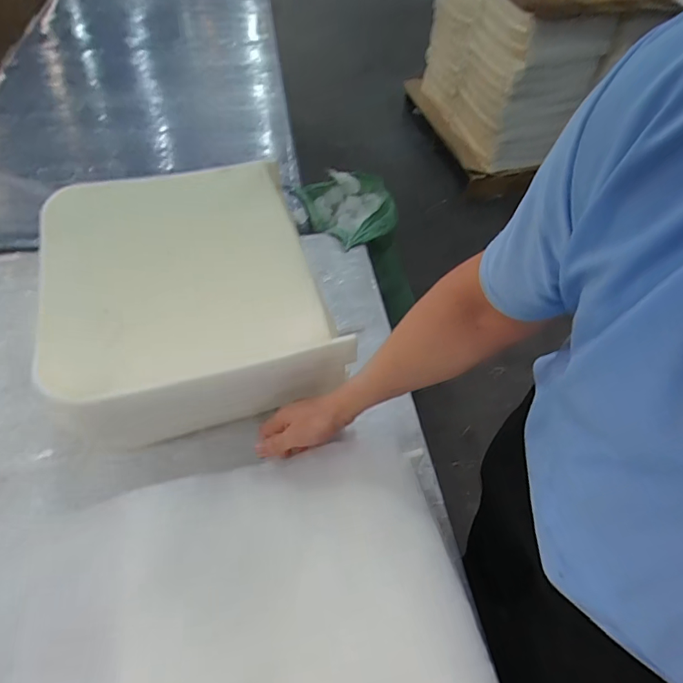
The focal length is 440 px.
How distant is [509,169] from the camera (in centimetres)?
210.4

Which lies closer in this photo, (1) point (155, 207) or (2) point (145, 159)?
(1) point (155, 207)

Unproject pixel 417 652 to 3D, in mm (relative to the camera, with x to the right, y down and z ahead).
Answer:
(89, 366, 523)

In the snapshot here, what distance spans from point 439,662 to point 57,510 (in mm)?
542

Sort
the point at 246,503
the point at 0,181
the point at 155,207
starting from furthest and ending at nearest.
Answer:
the point at 0,181 > the point at 155,207 > the point at 246,503

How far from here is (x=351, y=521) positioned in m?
0.607

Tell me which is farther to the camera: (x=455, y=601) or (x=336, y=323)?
(x=336, y=323)

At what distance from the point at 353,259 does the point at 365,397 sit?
50.7 cm

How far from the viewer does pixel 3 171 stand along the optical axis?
3.458 feet

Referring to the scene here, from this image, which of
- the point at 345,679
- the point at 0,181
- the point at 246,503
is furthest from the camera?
the point at 0,181

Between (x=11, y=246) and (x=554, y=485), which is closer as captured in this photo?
(x=554, y=485)

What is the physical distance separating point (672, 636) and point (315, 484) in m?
0.414

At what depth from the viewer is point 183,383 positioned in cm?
59.5

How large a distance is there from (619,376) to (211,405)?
54.0cm

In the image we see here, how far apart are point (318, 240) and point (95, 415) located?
1.989ft

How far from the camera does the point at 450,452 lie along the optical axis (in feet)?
4.663

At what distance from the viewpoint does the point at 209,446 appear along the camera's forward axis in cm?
71.8

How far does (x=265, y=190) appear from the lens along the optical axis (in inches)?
36.60

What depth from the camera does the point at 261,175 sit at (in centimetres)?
88.8

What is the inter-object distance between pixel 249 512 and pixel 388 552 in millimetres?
192

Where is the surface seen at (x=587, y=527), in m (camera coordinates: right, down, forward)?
(0.211, 0.160, 0.381)

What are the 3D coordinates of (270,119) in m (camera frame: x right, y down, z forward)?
(-0.208, -0.653, 1.310)

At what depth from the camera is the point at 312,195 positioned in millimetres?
1098
